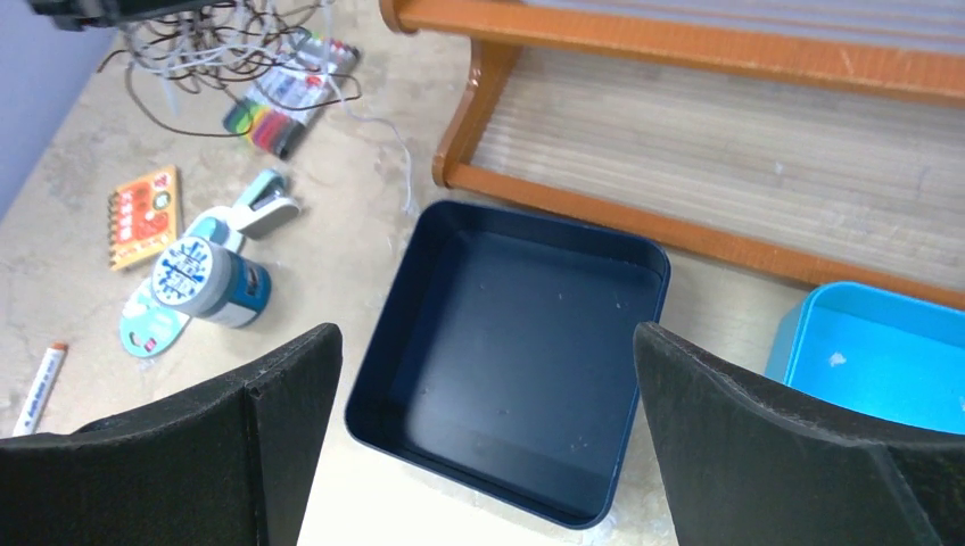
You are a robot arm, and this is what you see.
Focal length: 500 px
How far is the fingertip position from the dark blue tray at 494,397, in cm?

23.2

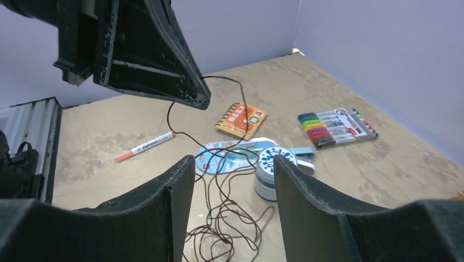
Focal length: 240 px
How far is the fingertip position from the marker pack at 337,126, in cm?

42.1

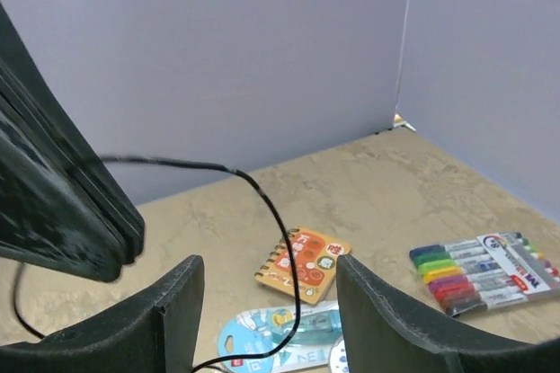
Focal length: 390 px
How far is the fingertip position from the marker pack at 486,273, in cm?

36.9

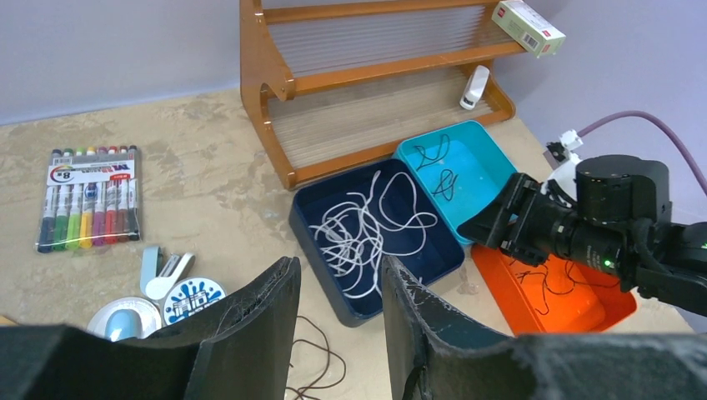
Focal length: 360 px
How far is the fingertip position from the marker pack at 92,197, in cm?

43.1

